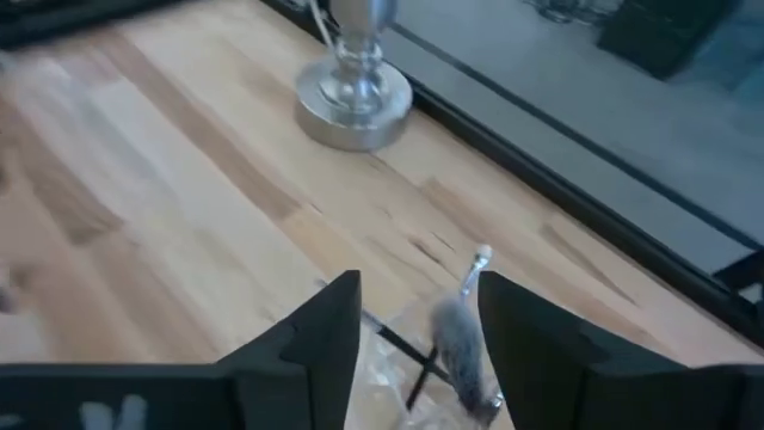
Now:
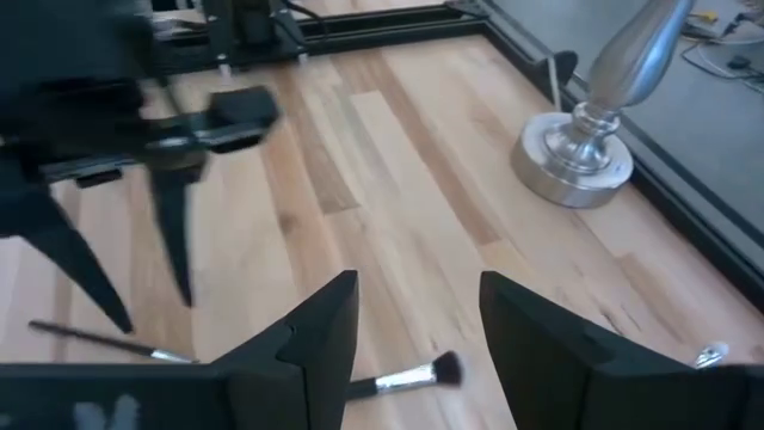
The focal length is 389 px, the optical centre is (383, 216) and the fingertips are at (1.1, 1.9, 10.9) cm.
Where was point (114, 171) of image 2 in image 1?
out of view
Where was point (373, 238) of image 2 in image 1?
[148, 256]
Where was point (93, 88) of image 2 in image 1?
out of view
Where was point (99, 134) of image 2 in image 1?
out of view
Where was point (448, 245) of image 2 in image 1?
[244, 233]
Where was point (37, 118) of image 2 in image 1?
out of view
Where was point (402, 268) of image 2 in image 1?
[194, 276]
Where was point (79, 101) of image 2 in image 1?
out of view
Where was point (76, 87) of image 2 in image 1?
out of view
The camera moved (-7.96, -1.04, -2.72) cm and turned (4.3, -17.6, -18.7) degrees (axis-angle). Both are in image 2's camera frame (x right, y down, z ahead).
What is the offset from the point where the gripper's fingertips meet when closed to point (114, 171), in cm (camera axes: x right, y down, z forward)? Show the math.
In image 1: out of view, so can't triangulate
Depth: about 19.5 cm
Right of the camera: about -13.7 cm
Down from the camera: about -2.3 cm
From the fingertips = (right, down, depth) - fingertips = (-13.7, -2.3, 19.5) - (1.1, 1.9, 10.9) = (-14.8, -4.2, 8.6) cm
Would the fingertips close on that exact spot? no
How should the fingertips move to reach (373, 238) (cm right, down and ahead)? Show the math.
In image 1: (148, 256)
Lens distortion: small
Without the rotation = (148, 256) rotated by (-4.3, 17.6, 18.7) degrees = (282, 228)
Shift in x = 282 - 373 = -91 px
Pixels from centre = 282 - 383 = -101 px
Depth = (focal length * move right - pixels from centre * move ahead) / shift = (389 * (-7.96) - (-101) * (-2.72)) / (-91) = (-3096.44 - 274.72) / (-91) = -3371.16 / (-91) = 37.0 cm
Right of the camera = (x - centre x) * depth / focal length = (373 - 383) * 37.0 / 389 = -1.0 cm
Down from the camera = (y - centre y) * depth / focal length = (238 - 216) * 37.0 / 389 = 2.1 cm
From the fingertips = (right, down, depth) - fingertips = (-1.0, 2.1, 37.0) - (1.1, 1.9, 10.9) = (-2.1, 0.2, 26.1) cm
Would the fingertips close on that exact spot? no
